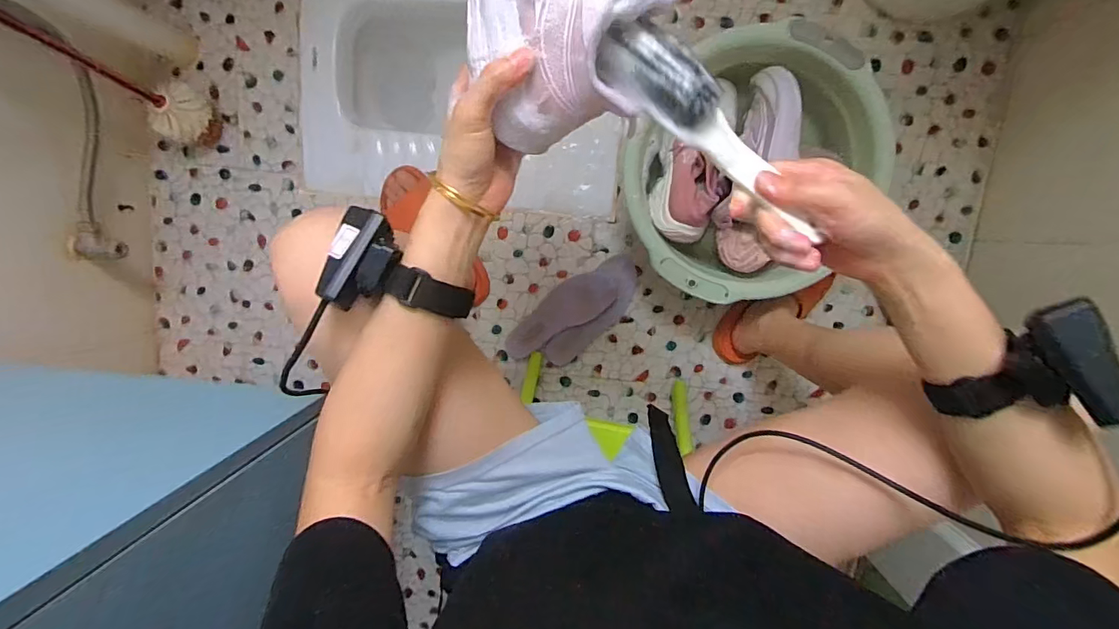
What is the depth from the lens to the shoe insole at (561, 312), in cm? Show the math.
Opposite edges: (517, 360), (609, 278)
Physical span across the line of sight ≈ 20.8 cm
Span in pixels = √((609 − 517)² + (360 − 278)²) = 123 px
Focal length ≈ 480 px
Depth = focal length × physical span ÷ span in pixels = 480 × 20.8 ÷ 123 = 81.2 cm
